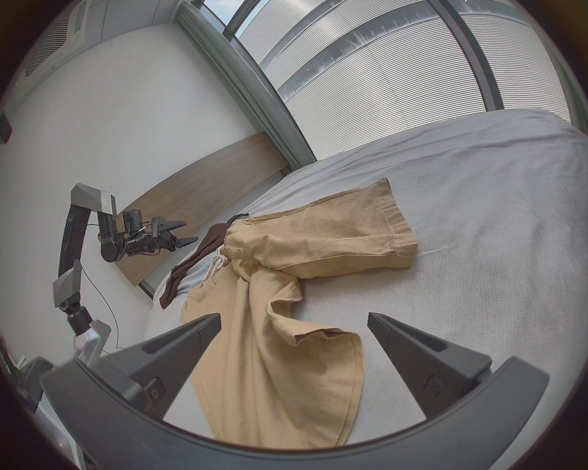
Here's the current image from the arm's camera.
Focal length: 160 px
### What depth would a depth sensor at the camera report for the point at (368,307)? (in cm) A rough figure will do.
13 cm

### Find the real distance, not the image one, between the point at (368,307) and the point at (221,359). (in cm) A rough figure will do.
19 cm

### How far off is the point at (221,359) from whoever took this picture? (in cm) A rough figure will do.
16 cm

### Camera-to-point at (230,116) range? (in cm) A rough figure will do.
116 cm

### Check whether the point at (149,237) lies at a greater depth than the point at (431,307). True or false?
true

